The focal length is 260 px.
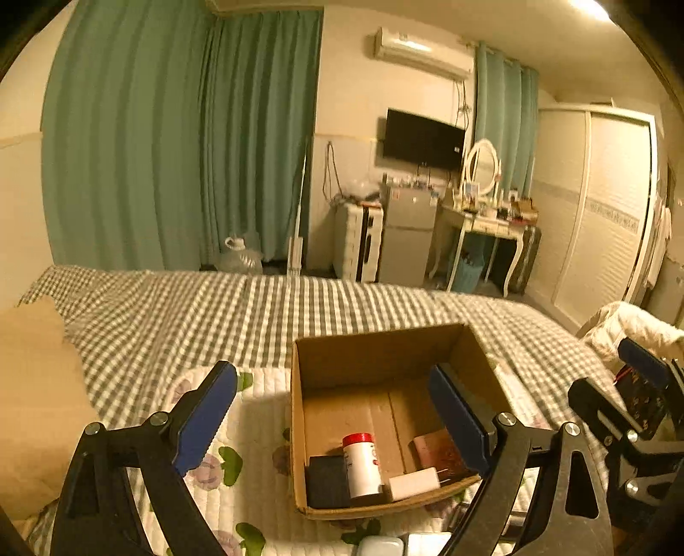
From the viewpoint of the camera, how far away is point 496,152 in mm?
1806

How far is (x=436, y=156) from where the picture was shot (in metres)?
1.879

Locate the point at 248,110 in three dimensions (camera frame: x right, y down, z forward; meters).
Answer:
(-0.677, -1.479, 1.688)

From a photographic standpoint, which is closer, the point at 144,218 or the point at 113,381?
the point at 113,381

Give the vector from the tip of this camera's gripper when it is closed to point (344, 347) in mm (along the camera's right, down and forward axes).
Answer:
(15, 28, 168)

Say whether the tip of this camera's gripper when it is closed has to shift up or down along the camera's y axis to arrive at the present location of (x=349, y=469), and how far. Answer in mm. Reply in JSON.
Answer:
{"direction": "down", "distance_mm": 154}

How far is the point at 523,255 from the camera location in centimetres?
196.0

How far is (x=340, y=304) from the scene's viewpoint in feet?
1.622

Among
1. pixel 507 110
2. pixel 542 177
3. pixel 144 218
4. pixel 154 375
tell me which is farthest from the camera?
pixel 542 177

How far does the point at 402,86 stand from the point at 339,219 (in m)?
1.314

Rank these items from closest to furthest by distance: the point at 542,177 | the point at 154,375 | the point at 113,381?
the point at 113,381, the point at 154,375, the point at 542,177

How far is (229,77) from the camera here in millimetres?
1499

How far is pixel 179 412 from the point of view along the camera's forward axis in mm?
72

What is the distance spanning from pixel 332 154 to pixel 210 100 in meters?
1.141

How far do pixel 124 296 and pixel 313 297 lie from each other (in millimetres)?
419

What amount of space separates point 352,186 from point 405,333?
1784mm

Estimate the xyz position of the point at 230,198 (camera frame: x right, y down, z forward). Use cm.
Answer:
(-85.8, -79.9, 201.5)

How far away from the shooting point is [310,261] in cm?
230.9

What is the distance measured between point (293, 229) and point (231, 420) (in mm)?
2033

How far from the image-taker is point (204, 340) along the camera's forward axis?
0.389 metres

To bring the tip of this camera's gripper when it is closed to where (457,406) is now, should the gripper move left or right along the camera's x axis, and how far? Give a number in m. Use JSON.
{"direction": "right", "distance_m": 0.046}

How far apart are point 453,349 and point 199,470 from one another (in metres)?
0.354

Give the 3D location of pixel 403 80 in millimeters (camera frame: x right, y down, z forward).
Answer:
(604, -1777, 1602)

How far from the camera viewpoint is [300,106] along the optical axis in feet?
5.709

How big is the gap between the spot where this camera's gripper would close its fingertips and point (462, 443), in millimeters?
76

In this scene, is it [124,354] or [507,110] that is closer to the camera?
[124,354]

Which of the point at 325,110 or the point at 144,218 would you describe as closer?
the point at 144,218
